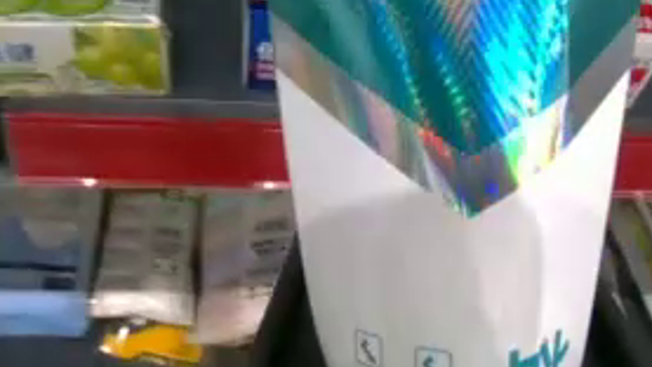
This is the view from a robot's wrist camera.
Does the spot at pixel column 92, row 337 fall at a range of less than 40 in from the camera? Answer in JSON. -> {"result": true}
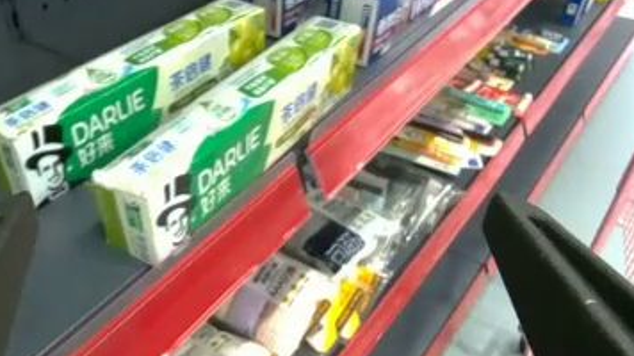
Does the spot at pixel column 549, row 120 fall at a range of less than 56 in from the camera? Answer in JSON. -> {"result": false}
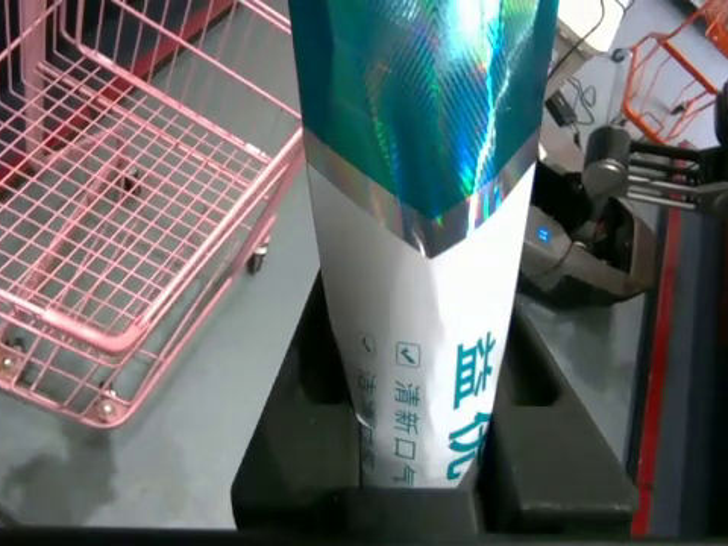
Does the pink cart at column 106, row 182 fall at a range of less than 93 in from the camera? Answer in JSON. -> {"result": true}
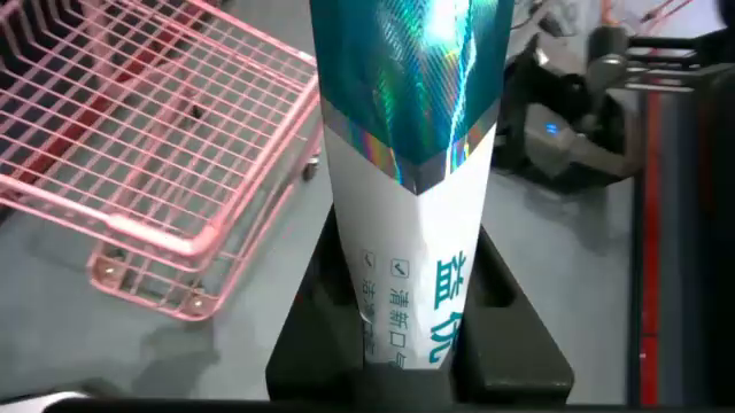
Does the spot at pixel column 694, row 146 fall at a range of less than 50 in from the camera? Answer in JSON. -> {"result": false}
